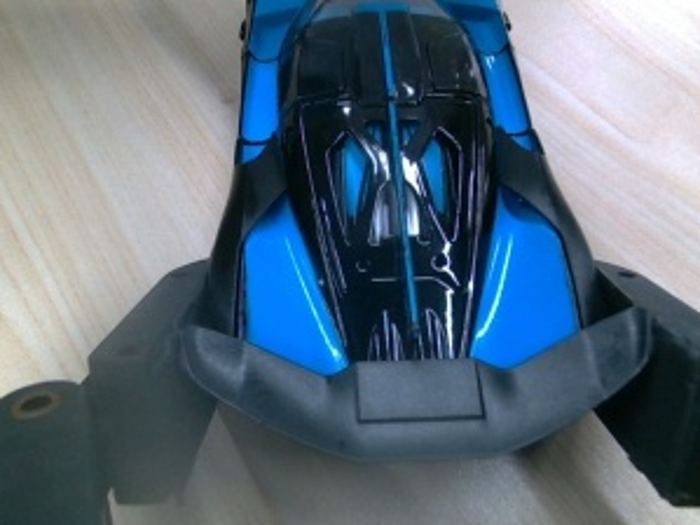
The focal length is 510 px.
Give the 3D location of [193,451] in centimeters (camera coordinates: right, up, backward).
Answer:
(-2.3, -2.8, -7.5)

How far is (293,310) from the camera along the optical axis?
80mm

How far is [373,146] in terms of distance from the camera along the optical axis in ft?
0.304

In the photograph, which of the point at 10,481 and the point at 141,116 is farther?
the point at 141,116

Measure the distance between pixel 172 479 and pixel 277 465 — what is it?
2.8 centimetres

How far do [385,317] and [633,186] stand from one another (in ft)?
0.277

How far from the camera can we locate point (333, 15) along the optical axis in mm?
102

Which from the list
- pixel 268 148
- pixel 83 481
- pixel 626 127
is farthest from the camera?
pixel 626 127

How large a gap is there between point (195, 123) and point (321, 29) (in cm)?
5.0

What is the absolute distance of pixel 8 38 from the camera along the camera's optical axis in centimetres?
16.0

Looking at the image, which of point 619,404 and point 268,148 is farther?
point 268,148

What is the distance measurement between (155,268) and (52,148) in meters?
0.051

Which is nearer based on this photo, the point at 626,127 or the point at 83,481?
the point at 83,481

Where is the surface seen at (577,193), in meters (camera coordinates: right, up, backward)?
(0.056, 0.017, -0.126)

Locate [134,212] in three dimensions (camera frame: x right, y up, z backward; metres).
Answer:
(-0.053, 0.012, -0.125)

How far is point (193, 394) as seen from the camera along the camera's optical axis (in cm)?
7.3

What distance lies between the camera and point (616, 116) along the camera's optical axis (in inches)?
5.47

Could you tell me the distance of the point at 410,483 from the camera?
3.61 inches

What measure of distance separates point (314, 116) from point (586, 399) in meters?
0.067

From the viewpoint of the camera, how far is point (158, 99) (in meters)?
0.145

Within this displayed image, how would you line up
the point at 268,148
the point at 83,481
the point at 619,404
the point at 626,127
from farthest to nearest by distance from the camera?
the point at 626,127 → the point at 268,148 → the point at 619,404 → the point at 83,481

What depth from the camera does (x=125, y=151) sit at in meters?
0.135

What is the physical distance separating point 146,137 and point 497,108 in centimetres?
9.2
